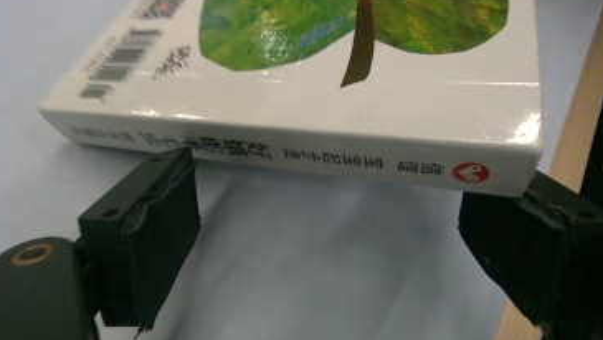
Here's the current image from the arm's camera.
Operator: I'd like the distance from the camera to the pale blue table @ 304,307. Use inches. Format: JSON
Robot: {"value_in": 4.1}
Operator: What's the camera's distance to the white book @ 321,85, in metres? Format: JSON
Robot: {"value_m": 0.081}
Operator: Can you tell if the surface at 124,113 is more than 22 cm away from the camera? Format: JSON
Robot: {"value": false}
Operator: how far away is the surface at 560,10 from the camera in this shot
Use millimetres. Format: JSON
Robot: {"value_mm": 185}
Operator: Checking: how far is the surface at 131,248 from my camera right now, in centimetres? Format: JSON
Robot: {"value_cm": 6.6}
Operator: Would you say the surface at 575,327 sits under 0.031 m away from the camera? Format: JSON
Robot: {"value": false}
